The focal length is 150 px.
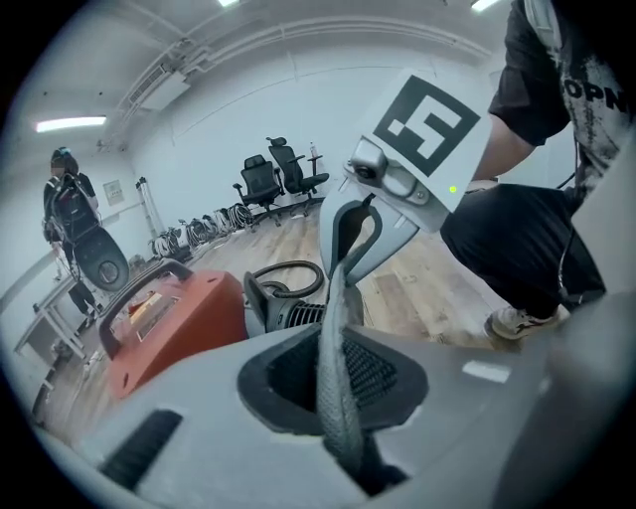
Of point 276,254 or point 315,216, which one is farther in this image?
point 315,216

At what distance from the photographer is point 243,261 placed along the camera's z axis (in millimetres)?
1216

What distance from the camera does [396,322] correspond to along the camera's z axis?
1.586 ft

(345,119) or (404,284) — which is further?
(345,119)

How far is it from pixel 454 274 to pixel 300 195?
248.1 centimetres

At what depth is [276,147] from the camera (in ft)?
6.03

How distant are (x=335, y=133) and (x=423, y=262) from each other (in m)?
2.38

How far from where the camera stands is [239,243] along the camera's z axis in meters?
1.70

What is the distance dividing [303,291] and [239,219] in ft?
7.37

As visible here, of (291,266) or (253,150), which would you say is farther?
(253,150)

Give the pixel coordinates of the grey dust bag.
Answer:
(336, 297)

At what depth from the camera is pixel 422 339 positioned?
1.309ft

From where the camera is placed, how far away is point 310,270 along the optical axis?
0.86m

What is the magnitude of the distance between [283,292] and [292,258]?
420mm

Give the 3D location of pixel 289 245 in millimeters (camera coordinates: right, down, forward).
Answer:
(-301, -67, 1288)

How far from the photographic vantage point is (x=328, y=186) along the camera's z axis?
2444 millimetres

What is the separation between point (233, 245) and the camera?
5.619 feet

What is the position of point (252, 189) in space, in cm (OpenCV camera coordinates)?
(-111.2, -99.3, 210.9)
